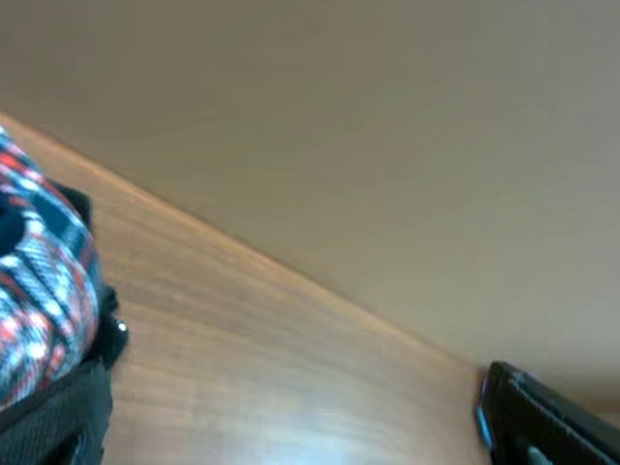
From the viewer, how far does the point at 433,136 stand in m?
0.301

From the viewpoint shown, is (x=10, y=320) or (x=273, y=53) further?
(x=273, y=53)

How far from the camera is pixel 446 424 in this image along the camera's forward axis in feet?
2.036

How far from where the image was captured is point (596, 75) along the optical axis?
252 mm

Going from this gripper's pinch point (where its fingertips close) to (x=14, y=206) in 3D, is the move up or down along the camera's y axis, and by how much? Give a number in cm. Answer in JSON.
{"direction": "up", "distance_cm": 4.7}

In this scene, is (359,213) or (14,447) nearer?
(14,447)

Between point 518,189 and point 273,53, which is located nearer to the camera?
point 273,53

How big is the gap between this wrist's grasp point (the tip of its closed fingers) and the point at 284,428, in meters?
0.343

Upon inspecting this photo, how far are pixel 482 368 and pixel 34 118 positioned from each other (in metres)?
0.745

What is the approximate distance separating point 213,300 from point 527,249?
1.016 feet

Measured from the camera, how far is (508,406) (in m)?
0.085

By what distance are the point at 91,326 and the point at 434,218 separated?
290 mm

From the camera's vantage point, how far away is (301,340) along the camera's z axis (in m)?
0.456

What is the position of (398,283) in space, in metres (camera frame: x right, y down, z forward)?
(0.104, 0.060, 0.499)

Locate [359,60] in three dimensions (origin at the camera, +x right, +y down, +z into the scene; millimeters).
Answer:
(30, -104, 254)

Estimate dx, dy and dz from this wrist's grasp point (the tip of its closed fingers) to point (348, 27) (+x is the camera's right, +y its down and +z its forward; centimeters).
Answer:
(2.5, -15.0, 14.2)

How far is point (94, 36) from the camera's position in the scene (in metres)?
0.252

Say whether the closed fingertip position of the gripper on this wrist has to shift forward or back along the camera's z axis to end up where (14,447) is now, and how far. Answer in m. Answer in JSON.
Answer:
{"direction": "back", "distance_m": 0.032}

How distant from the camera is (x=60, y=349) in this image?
0.643 feet

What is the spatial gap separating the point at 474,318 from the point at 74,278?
1.635ft

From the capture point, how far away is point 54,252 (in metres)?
0.212

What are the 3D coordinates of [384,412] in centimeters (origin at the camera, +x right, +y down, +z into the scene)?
(9.2, 22.4, 52.1)

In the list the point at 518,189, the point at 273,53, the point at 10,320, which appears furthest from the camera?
the point at 518,189

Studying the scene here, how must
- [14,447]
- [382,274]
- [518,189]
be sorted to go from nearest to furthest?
[14,447] < [518,189] < [382,274]

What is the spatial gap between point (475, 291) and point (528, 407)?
45.3 centimetres

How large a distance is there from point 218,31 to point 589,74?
0.728 ft

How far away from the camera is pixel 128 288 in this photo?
332mm
